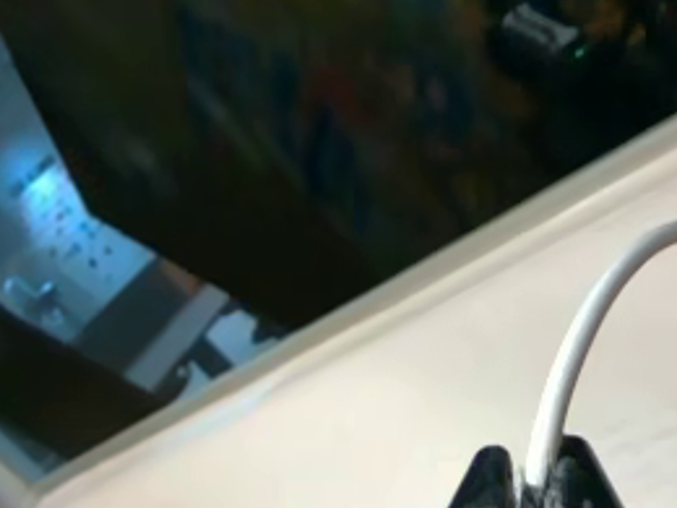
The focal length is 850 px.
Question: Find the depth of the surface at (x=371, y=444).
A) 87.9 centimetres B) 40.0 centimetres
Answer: A

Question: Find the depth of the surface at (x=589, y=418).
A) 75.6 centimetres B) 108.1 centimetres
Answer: A

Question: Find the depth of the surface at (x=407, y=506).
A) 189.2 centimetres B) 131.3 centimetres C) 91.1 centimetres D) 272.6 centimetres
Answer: C

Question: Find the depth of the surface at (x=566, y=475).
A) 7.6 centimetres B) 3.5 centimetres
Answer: A

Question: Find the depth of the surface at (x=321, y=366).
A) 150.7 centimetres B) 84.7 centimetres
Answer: B

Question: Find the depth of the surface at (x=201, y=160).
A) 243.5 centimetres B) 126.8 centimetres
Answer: B

